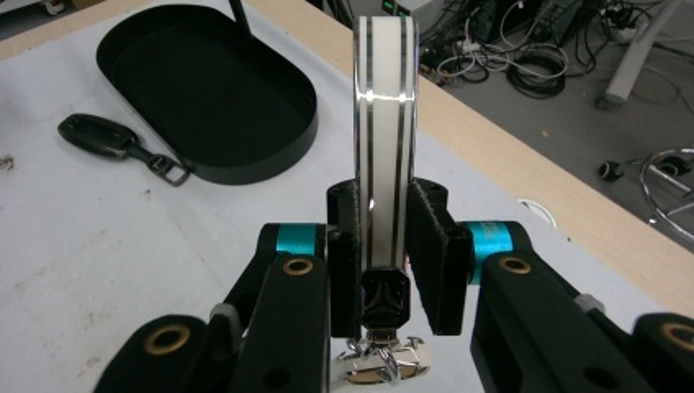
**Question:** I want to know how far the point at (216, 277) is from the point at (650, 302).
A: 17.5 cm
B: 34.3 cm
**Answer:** B

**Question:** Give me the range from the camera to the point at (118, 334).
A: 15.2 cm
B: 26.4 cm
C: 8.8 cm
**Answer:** B

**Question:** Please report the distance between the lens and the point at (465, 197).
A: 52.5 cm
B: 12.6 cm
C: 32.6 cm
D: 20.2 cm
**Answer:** C

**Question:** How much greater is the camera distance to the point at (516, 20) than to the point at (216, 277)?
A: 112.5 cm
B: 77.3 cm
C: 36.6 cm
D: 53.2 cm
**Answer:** A

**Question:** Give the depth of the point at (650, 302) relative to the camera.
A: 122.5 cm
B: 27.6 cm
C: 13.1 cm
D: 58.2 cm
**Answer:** B

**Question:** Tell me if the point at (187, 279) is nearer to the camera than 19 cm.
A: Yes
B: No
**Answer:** B

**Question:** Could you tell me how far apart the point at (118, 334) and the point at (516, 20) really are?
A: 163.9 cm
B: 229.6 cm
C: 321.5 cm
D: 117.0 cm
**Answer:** A

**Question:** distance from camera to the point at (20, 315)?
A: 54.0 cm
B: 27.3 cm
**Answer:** B

